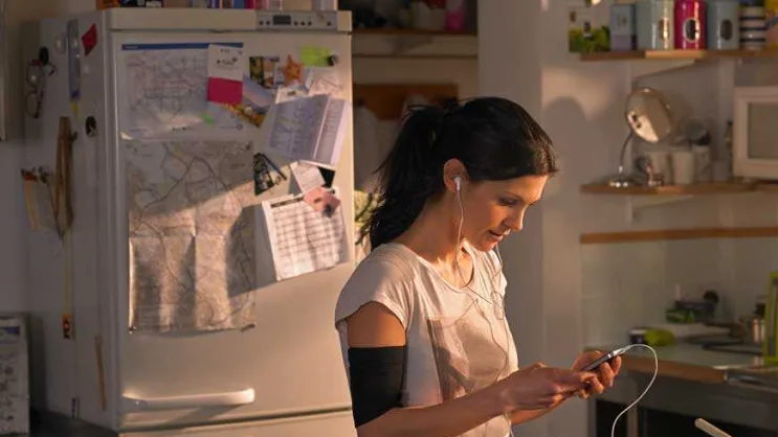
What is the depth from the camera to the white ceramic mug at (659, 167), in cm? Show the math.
Edge pixels: (659, 148), (659, 185)
Real size across the view ≈ 10.4 cm
Size in the image = 185 − 148 = 37 px
Focal length ≈ 1600 px
Distance from the camera = focal length × real size / size in the image = 1600 × 10.4 / 37 = 449.7 cm
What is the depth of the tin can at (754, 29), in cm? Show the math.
Edge pixels: (752, 3), (752, 49)
Real size across the view ≈ 13.0 cm
Size in the image = 49 − 3 = 46 px
Distance from the camera = focal length × real size / size in the image = 1600 × 13.0 / 46 = 452.2 cm
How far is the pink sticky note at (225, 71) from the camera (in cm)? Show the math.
Edge pixels: (226, 46), (223, 104)
Real size across the view ≈ 14.0 cm
Size in the image = √((226 − 223)² + (104 − 46)²) = 58 px
Distance from the camera = focal length × real size / size in the image = 1600 × 14.0 / 58 = 386.2 cm
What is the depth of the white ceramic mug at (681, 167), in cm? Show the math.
Edge pixels: (683, 149), (683, 185)
Real size across the view ≈ 10.4 cm
Size in the image = 185 − 149 = 36 px
Distance from the camera = focal length × real size / size in the image = 1600 × 10.4 / 36 = 462.2 cm
